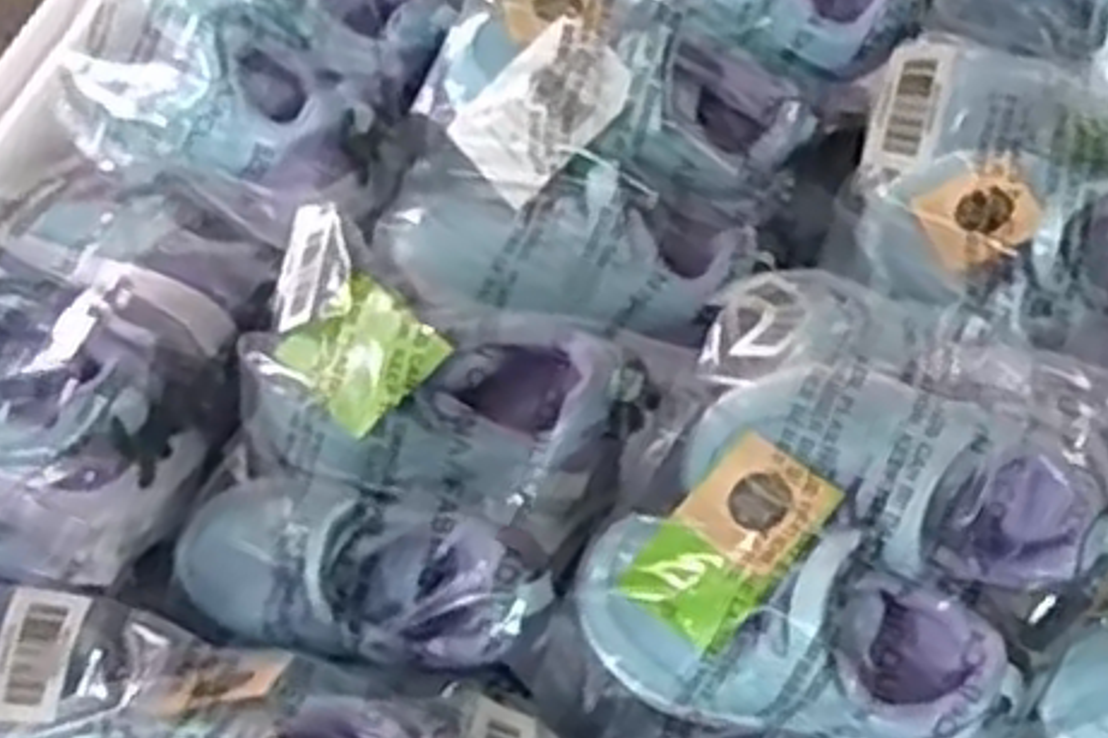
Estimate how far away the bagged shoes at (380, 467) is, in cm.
55.3
